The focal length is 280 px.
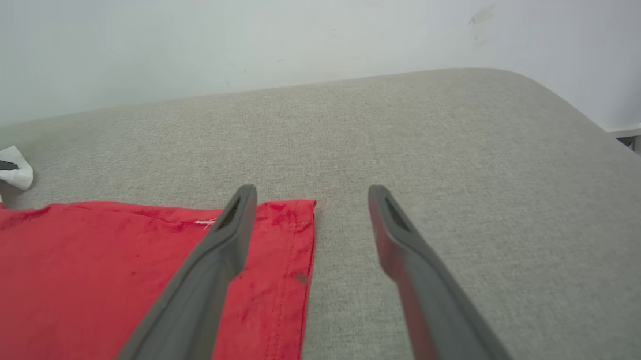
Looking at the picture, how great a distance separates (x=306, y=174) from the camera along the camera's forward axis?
0.797 feet

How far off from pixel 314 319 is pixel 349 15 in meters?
0.496

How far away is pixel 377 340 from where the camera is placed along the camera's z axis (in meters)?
0.154

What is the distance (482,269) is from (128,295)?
224 millimetres

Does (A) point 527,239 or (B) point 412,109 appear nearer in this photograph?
(A) point 527,239

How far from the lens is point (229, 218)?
0.090 metres

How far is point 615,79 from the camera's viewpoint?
1.979 feet

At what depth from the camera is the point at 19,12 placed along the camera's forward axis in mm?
436

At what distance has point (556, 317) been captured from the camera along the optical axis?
158mm

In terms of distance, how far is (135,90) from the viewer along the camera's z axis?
0.544 m

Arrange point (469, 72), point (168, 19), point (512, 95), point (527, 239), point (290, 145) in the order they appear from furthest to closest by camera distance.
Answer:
point (168, 19)
point (469, 72)
point (512, 95)
point (290, 145)
point (527, 239)

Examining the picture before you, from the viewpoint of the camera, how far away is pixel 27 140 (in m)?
0.343

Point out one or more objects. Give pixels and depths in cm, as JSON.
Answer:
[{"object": "wall", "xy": [229, 29], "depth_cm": 48.8}]

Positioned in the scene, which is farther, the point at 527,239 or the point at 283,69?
the point at 283,69

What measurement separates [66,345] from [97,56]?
1.783 ft

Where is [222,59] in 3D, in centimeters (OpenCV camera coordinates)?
(-18.3, -22.8, 52.0)

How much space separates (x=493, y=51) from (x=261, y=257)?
0.602 meters

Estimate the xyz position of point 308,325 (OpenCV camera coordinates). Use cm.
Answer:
(-0.7, 8.3, 16.0)
